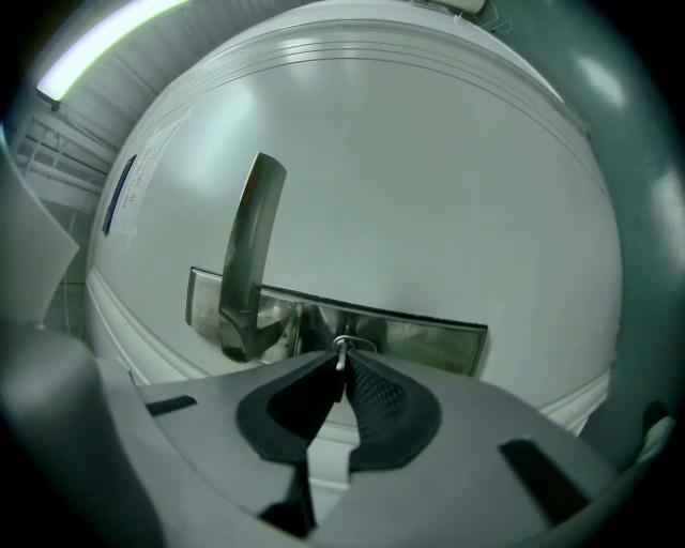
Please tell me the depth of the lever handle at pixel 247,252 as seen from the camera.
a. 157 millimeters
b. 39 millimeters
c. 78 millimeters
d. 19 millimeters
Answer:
c. 78 millimeters
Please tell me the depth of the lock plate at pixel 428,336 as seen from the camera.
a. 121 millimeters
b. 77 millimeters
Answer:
a. 121 millimeters
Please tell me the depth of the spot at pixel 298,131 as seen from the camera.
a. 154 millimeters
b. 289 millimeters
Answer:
a. 154 millimeters
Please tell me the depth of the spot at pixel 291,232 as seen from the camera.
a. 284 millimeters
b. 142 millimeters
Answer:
b. 142 millimeters
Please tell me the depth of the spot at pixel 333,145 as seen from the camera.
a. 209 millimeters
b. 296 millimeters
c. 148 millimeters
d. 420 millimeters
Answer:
c. 148 millimeters
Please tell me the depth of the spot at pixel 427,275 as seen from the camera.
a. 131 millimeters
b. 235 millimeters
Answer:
a. 131 millimeters
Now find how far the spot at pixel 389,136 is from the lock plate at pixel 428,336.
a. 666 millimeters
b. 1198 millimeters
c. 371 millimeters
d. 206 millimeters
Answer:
d. 206 millimeters
